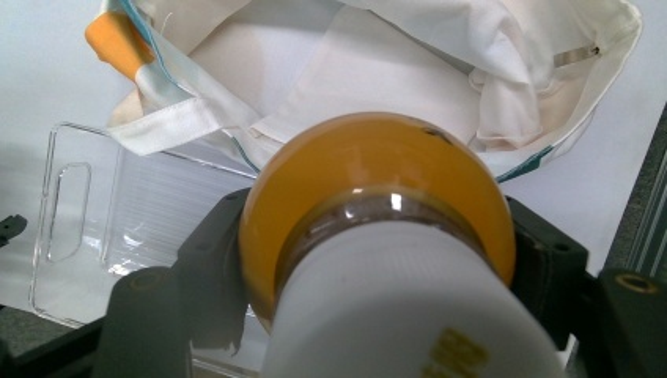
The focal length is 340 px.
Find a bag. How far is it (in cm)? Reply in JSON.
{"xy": [246, 68], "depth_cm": 29.5}
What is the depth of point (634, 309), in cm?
6.1
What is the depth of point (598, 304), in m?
0.07
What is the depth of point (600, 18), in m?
0.19
